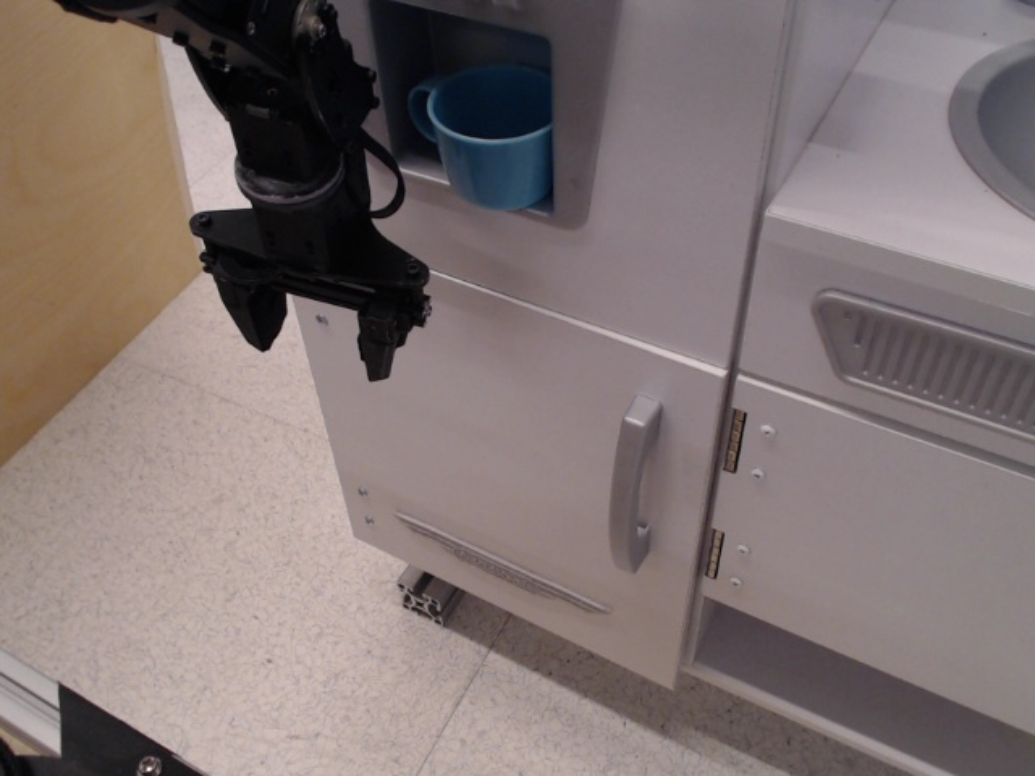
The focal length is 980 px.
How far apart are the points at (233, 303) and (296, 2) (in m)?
0.157
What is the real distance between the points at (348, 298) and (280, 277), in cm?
3.1
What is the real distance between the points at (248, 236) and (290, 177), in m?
0.060
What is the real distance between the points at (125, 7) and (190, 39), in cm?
4.8
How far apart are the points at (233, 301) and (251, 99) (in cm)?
11.2
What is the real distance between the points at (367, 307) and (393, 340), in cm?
1.8
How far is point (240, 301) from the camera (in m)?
0.419
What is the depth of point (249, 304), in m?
0.423
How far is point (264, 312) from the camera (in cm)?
44.0
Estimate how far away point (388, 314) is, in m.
0.401
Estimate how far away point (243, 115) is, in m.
0.334
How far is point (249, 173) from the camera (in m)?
0.357
